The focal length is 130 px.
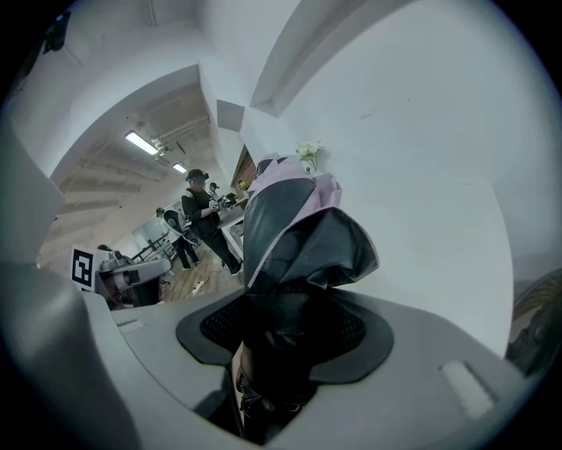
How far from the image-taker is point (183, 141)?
2665mm

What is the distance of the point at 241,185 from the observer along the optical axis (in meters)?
2.220

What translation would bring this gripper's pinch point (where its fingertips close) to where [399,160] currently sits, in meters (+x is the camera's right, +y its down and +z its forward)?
(0.422, -0.272, 0.242)

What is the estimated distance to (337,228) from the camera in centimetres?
8.5

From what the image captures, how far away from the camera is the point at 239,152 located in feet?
5.356

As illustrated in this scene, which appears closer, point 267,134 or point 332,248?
point 332,248

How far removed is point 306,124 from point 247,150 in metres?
1.299

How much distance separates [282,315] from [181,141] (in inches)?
163.33

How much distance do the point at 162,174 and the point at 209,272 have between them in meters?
4.081

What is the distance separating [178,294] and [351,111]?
10.471 ft

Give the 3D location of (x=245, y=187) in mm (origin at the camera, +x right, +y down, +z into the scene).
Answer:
(-637, -627, 2283)

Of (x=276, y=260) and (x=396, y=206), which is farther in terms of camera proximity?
(x=396, y=206)

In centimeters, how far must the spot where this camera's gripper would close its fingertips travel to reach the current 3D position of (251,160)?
205.7

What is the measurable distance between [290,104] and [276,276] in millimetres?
904

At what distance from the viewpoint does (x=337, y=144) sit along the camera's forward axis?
0.547 metres

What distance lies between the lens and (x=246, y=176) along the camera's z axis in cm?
261.3

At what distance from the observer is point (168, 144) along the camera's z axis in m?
2.330

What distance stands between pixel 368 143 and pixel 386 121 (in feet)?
0.376

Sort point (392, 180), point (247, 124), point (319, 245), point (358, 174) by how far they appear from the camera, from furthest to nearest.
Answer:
point (247, 124), point (358, 174), point (392, 180), point (319, 245)

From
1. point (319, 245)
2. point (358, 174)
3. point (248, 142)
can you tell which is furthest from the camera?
point (248, 142)

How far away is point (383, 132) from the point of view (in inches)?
13.47

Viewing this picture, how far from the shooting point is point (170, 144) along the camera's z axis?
2.399 metres

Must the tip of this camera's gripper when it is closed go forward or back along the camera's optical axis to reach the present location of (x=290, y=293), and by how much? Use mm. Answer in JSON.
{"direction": "back", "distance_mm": 21}

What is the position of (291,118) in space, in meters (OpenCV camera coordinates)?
(0.067, -0.639, 0.686)

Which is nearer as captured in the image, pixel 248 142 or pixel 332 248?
pixel 332 248

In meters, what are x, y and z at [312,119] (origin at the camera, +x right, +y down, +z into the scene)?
(0.161, -0.536, 0.574)

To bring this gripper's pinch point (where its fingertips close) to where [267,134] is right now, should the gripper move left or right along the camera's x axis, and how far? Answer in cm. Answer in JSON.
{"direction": "left", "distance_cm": 8.6}
